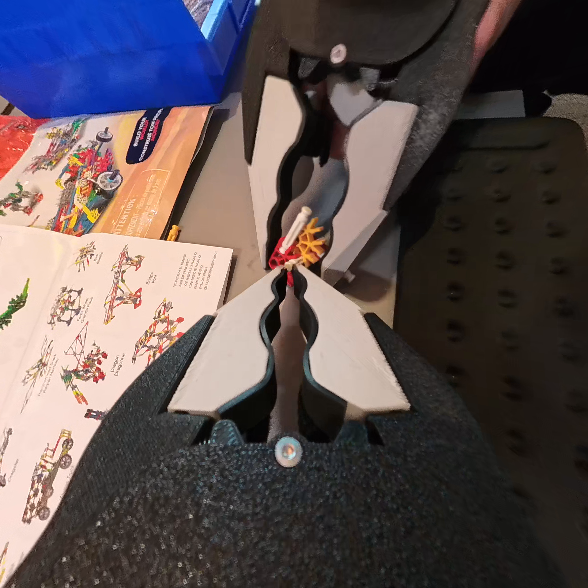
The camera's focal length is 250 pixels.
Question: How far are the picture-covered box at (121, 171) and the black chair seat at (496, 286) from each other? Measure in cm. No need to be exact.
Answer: 31 cm

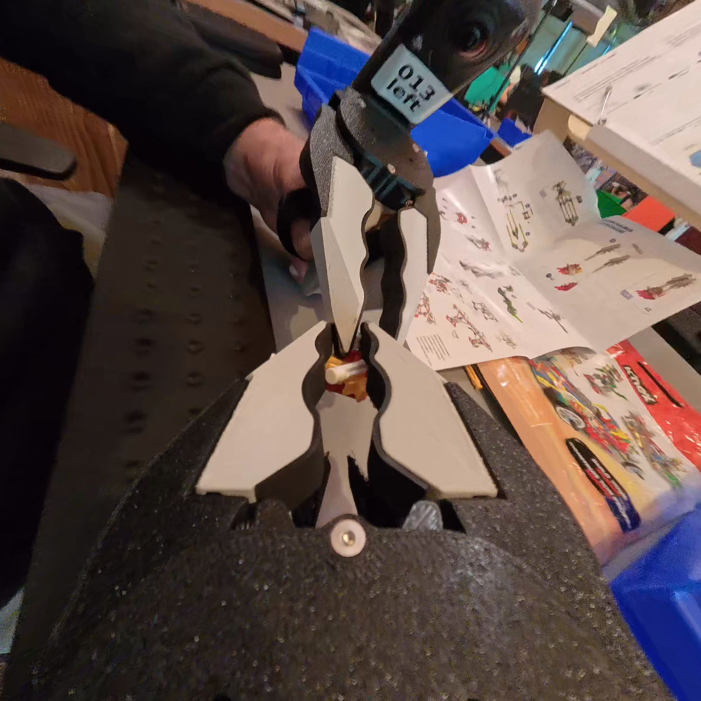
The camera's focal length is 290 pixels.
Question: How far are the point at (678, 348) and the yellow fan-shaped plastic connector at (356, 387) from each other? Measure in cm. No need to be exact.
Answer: 156 cm

